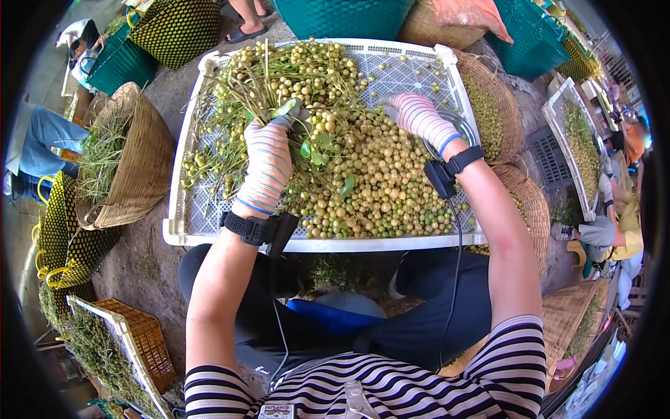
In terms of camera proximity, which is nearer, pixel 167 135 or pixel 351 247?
pixel 351 247

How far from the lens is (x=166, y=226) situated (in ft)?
1.35

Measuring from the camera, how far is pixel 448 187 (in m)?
0.32

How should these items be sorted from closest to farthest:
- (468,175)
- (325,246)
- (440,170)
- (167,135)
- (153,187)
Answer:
(468,175), (440,170), (325,246), (153,187), (167,135)

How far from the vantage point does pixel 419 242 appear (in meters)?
0.43

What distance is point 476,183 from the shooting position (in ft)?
0.87

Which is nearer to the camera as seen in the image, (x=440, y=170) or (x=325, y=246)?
(x=440, y=170)

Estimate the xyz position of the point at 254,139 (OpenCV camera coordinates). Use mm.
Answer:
(-98, -84, 253)

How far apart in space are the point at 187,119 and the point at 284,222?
47.7 cm

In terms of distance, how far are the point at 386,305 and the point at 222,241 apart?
0.68 m

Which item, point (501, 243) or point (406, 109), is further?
point (406, 109)

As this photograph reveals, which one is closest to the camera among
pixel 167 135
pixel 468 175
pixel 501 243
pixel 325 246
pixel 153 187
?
pixel 501 243

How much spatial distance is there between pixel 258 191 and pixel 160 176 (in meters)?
0.69

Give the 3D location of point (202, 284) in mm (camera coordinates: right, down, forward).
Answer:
(-165, 100, 226)

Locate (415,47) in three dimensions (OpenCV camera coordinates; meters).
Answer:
(0.268, -0.502, 0.508)

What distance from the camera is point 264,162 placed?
0.810 feet

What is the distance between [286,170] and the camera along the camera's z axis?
28.0cm

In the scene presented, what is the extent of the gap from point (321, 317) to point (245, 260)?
34.4 centimetres

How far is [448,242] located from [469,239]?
0.214 feet

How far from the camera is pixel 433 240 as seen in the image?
0.43m

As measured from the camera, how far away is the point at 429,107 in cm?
32.6

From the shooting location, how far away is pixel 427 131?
0.32m

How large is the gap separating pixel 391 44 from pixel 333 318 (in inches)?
32.01
